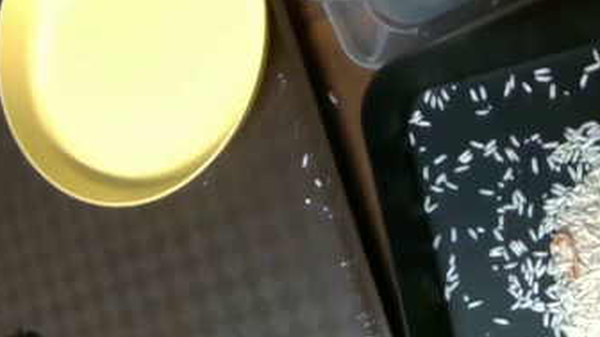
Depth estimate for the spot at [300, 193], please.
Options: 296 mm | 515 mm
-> 296 mm
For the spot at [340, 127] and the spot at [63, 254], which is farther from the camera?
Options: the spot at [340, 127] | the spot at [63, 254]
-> the spot at [63, 254]
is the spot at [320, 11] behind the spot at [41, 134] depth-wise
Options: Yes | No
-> No
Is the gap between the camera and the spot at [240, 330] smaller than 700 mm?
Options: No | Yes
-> Yes
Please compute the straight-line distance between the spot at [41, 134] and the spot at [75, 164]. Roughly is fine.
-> 30 mm
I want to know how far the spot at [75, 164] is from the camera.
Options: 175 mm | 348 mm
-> 348 mm
